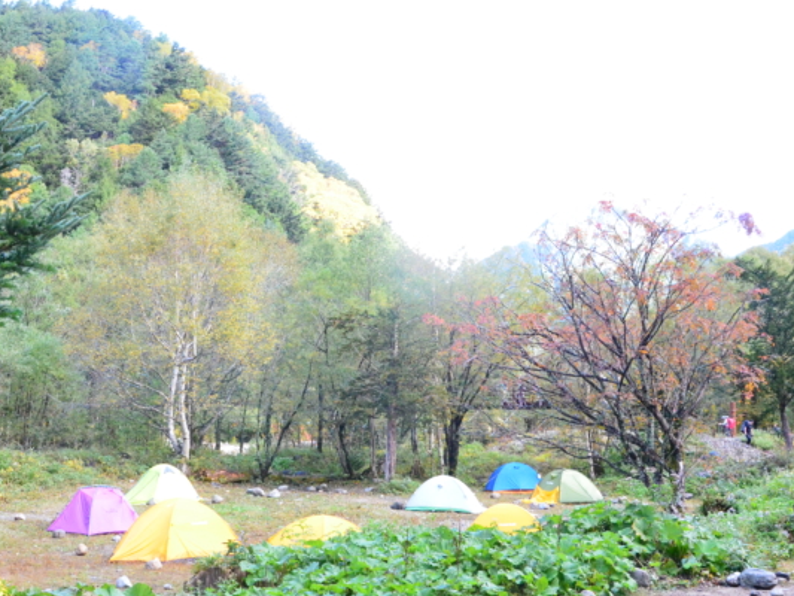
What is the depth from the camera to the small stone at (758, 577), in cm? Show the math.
Edges: (739, 576), (778, 582)
Real span across the view ~ 31.4 cm
Apparent span = sqrt((778 - 739)**2 + (582 - 576)**2) = 39 px
Focal length ~ 750 px
Depth = focal length * real span / apparent span = 750 * 31.4 / 39 = 603.8 cm
